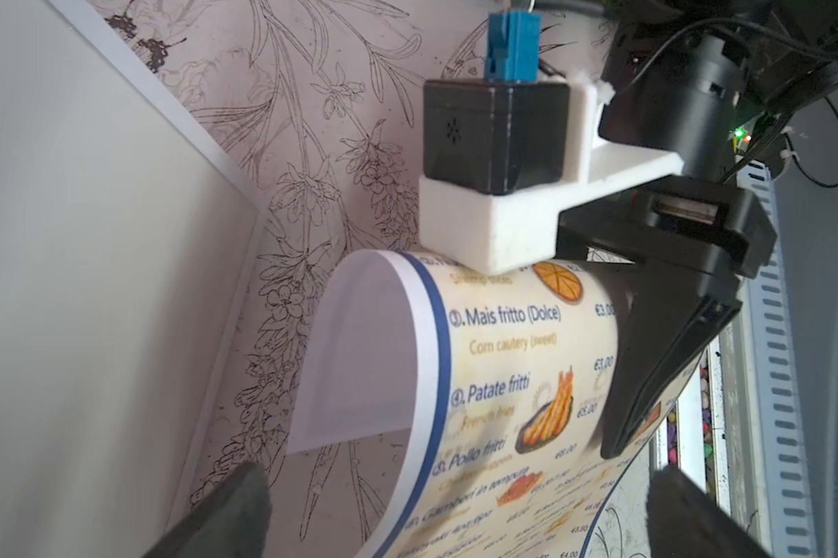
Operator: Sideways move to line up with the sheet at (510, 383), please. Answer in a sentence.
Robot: With respect to the gripper tips, the lateral displacement of the sheet at (510, 383) is 0.013m to the right.
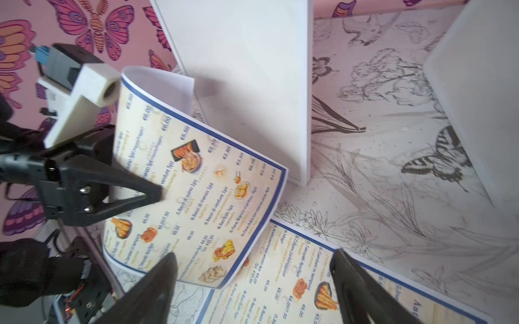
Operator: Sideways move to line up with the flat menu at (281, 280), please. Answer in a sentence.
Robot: With respect to the gripper tips, the lateral displacement of the flat menu at (281, 280) is 0.036m to the right.
